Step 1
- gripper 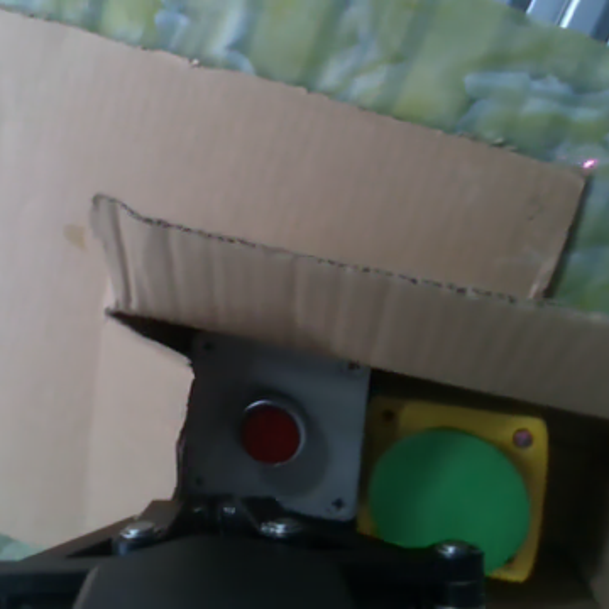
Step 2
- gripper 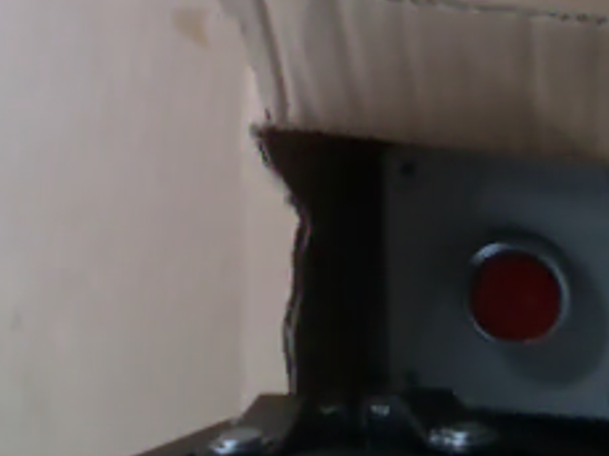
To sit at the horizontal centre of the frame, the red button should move left.
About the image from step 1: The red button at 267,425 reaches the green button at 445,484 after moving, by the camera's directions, 6.6 cm right, 2.2 cm down and 0.0 cm forward.
